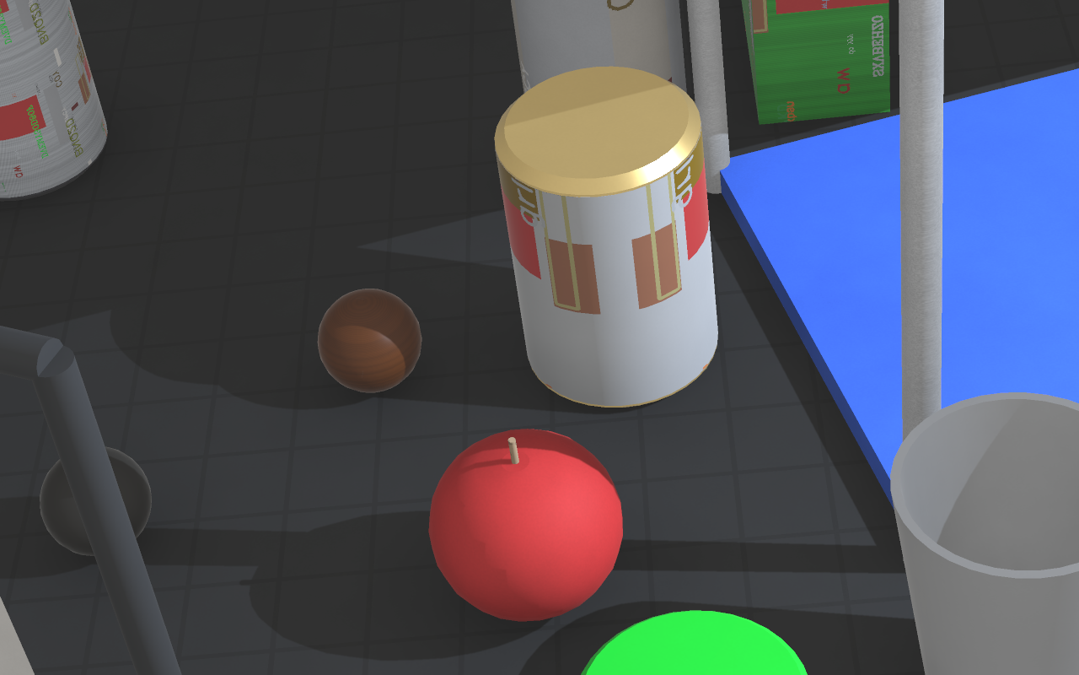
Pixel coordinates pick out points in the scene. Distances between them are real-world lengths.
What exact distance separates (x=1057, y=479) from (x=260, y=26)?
0.507 meters

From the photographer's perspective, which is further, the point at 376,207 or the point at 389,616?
the point at 376,207

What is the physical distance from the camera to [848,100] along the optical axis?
0.972 meters

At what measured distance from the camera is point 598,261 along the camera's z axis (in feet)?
2.647

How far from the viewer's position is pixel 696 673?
1.963 ft

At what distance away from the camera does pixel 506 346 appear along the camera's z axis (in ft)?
2.930

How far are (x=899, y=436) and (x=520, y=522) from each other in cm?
15.4

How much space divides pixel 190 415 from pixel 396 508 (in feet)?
0.335

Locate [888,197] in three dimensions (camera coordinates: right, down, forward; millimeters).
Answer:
(140, -56, 916)

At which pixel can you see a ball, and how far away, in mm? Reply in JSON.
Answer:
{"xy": [369, 340], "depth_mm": 854}

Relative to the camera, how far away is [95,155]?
1.007m

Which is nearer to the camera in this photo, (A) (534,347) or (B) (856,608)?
(B) (856,608)

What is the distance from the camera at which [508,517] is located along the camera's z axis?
0.747 m

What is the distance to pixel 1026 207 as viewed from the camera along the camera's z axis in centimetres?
90.1

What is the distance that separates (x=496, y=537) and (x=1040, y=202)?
0.289 m

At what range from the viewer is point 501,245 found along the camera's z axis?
3.083 feet

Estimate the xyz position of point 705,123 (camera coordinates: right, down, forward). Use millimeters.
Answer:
(68, -87, 925)

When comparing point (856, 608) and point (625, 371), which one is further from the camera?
point (625, 371)
